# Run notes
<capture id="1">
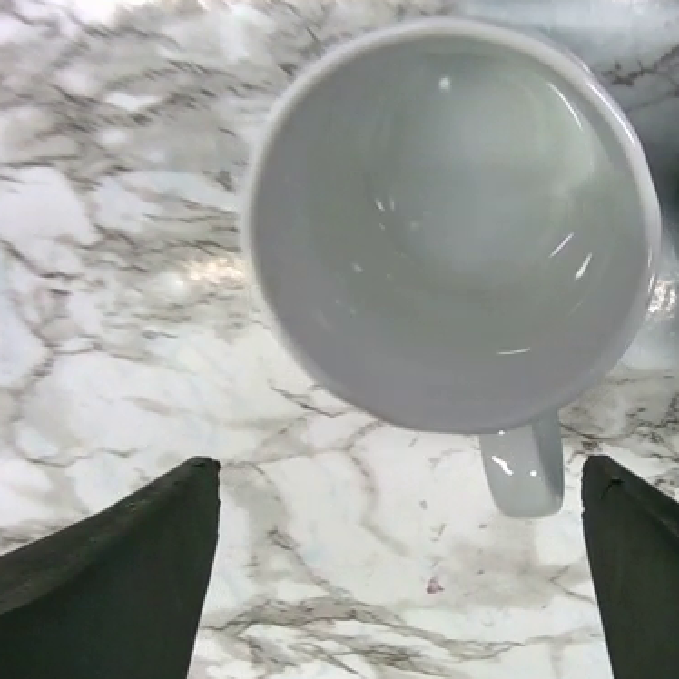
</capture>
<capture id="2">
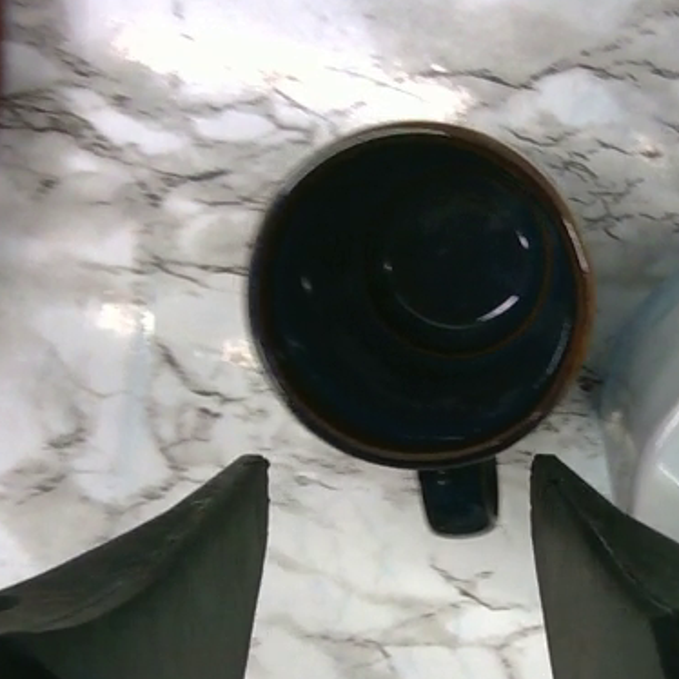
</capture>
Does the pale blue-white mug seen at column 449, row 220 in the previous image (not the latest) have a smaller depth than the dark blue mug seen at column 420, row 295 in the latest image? nope
